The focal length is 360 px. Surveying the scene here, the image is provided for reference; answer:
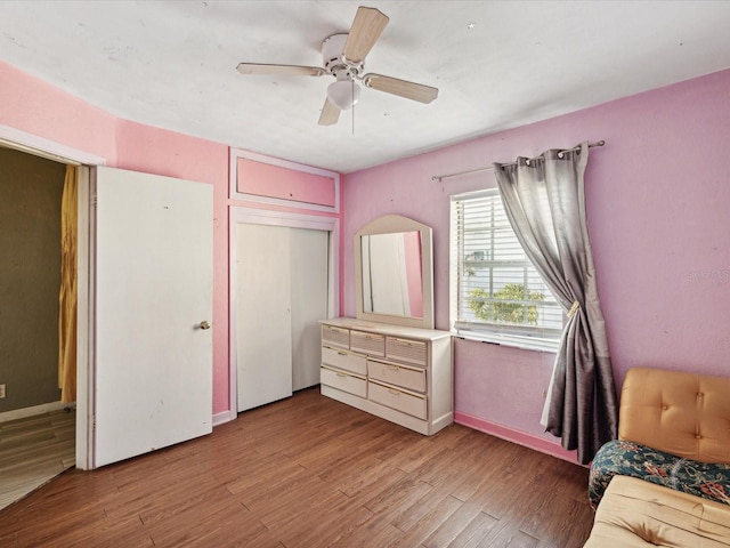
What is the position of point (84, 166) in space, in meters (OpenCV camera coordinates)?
(-1.97, -0.76, 2.50)

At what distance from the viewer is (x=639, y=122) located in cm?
229

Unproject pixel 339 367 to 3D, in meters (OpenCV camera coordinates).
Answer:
(-0.27, 0.98, 3.77)

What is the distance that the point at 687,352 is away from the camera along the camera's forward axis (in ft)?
7.01

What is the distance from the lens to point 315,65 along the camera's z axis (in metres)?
2.03

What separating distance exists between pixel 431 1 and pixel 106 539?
3.02 metres

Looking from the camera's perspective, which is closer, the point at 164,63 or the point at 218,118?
the point at 164,63

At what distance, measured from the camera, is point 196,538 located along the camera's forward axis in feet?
6.11

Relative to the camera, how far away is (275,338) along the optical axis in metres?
3.77

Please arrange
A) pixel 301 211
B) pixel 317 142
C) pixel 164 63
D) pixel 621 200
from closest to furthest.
pixel 164 63
pixel 621 200
pixel 317 142
pixel 301 211

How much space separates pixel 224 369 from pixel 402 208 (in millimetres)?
2327

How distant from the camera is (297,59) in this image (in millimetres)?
1956

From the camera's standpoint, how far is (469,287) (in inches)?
127

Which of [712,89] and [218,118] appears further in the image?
[218,118]

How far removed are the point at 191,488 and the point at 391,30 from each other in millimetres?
2884

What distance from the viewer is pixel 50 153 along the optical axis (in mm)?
2215

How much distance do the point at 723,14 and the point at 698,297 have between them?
144 cm

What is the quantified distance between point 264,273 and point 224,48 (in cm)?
221

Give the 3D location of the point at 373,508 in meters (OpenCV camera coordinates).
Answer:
(0.05, 1.38, 2.10)

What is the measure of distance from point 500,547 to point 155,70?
3.18 m

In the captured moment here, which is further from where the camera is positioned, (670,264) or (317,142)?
(317,142)

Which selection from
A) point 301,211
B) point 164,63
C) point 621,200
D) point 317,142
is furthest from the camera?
point 301,211

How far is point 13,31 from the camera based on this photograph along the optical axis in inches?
67.0
